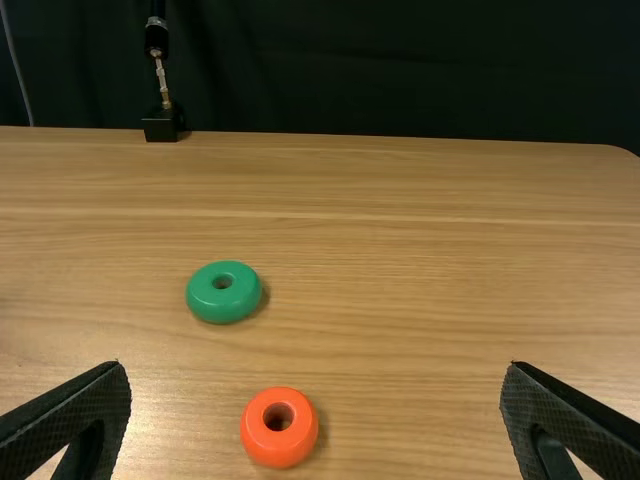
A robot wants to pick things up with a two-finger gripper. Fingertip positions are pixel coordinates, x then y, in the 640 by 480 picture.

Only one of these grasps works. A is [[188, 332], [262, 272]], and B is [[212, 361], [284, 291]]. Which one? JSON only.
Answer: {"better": "A", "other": "slips"}

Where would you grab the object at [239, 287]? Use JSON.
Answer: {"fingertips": [[173, 307], [274, 289]]}

